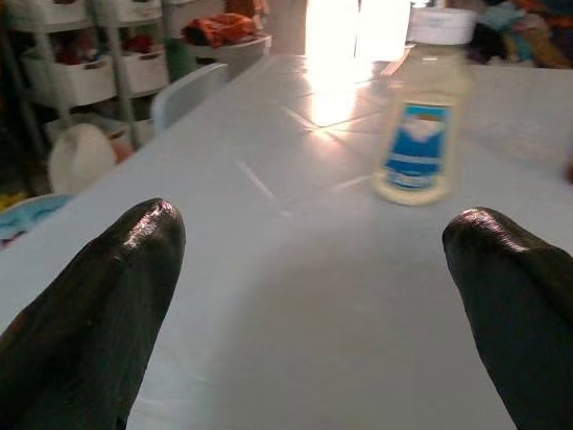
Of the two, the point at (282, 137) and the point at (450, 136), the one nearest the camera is the point at (450, 136).
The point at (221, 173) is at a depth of 35 centimetres.
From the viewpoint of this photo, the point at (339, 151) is 39 centimetres away.
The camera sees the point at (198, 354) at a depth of 19 centimetres.
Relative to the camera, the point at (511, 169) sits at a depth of 35 centimetres.
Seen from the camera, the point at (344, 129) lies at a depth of 44 centimetres.
